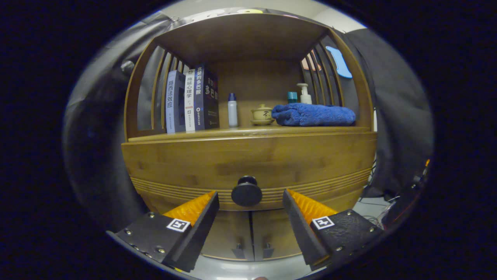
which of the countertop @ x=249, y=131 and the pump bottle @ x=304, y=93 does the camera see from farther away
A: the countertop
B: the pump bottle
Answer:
B
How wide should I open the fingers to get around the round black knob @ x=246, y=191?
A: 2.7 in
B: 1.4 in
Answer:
B
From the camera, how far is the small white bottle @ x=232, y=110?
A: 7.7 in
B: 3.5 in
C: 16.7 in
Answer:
C
